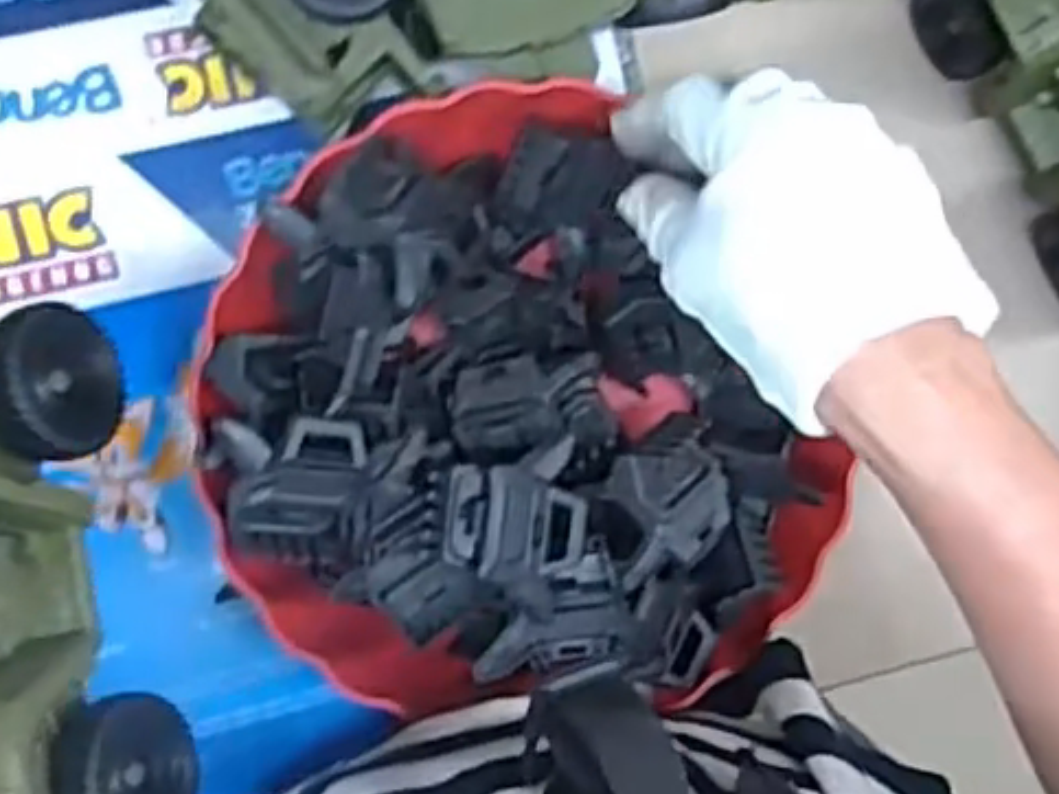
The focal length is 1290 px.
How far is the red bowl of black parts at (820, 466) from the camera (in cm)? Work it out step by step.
Edge pixels: (196, 462), (855, 462)
Actual size ≈ 24.7 cm
Size in pixels = 855 − 196 = 659 px
Distance = focal length × actual size ÷ size in pixels = 1290 × 24.7 ÷ 659 = 48.4 cm
